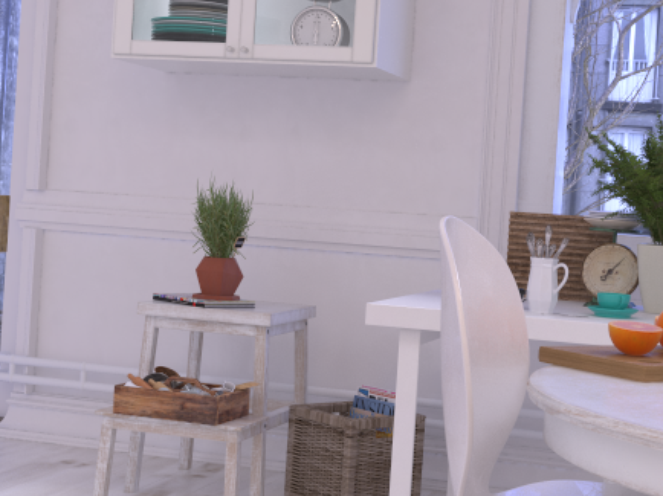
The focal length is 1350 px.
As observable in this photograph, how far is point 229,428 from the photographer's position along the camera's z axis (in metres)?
3.52

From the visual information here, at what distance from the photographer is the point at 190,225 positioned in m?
4.37

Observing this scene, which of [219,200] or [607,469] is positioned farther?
[219,200]

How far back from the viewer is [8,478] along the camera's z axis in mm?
3918

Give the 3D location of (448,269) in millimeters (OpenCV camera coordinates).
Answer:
(147, 27, 1700)

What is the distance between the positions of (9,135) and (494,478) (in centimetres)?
265

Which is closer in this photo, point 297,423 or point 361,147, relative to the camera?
point 297,423

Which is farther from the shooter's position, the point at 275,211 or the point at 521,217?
the point at 275,211

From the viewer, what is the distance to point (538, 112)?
13.4 feet

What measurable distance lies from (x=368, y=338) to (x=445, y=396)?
2.46 m

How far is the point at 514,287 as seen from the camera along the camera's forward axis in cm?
203

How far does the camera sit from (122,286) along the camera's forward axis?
447 cm

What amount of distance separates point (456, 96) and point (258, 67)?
607 millimetres

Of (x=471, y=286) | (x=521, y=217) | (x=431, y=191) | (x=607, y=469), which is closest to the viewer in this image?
(x=607, y=469)

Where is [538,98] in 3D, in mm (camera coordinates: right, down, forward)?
(628, -454, 4083)

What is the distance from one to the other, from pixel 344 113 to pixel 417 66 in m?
0.28

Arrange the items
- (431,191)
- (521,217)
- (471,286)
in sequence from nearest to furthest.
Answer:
(471,286) < (521,217) < (431,191)

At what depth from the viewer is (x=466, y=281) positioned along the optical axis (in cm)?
192

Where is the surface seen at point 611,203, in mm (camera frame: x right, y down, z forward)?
(1516, -240, 7274)

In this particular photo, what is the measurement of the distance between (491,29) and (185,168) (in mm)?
1087

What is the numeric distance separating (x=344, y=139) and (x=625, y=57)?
3.45 meters

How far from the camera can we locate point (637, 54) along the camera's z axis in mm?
7218

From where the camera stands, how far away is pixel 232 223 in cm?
381
